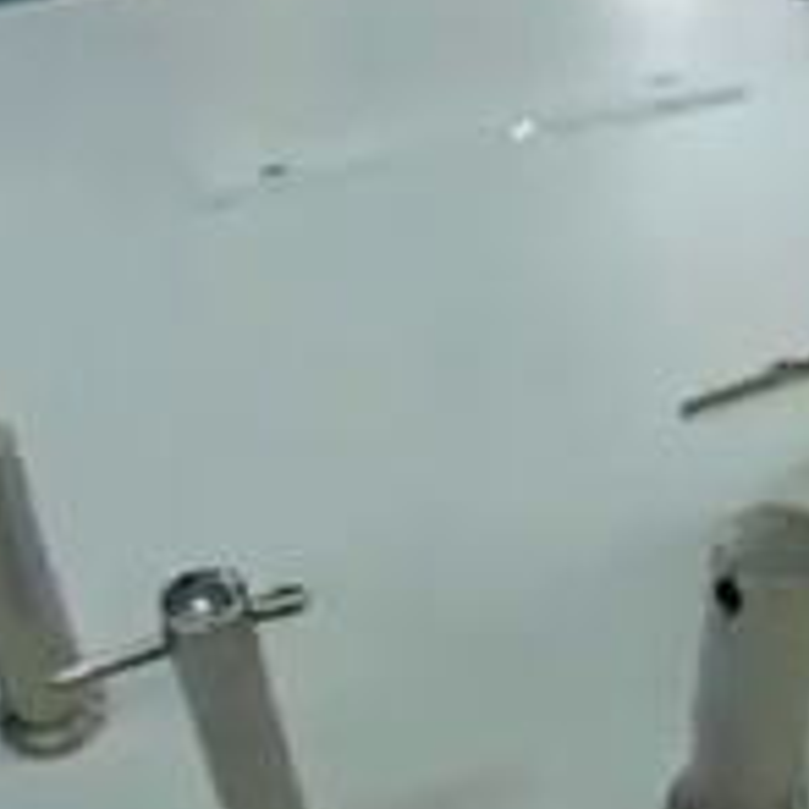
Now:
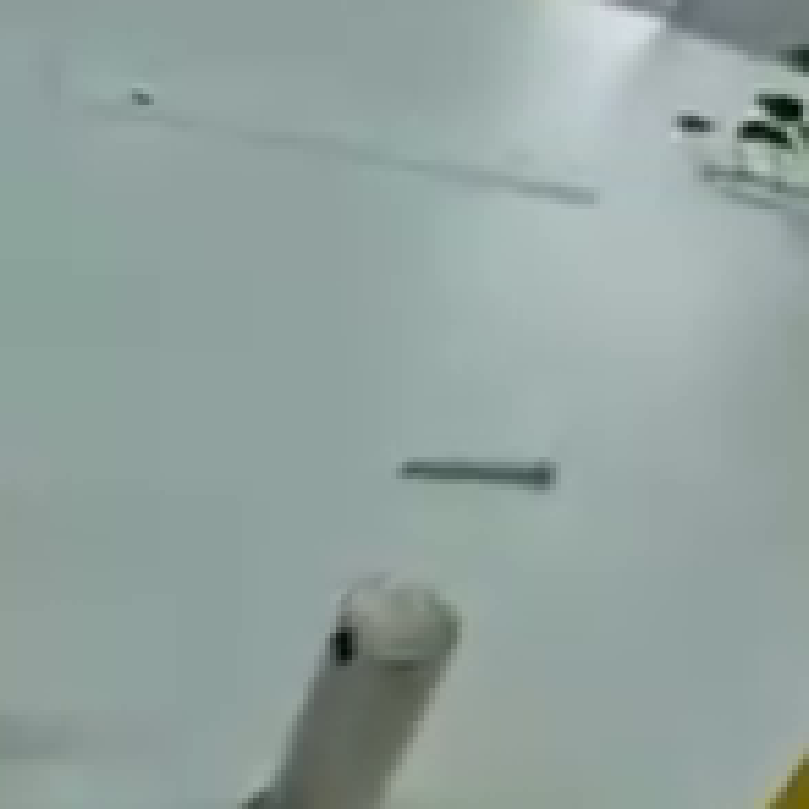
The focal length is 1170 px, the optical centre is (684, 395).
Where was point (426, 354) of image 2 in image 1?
[656, 296]
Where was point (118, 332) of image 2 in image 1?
[348, 390]
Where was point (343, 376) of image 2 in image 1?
[587, 346]
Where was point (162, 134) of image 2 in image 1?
[308, 194]
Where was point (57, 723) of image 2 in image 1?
[444, 792]
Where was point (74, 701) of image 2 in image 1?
[452, 764]
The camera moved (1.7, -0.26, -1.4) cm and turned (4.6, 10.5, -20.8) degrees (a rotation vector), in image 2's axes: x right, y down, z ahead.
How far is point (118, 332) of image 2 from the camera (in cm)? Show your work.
In image 1: (348, 390)
Lens distortion: too large to triangulate
Estimated depth ≈ 31.4 cm
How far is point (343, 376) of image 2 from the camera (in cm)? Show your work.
In image 1: (587, 346)
Lens distortion: too large to triangulate
Estimated depth ≈ 35.5 cm
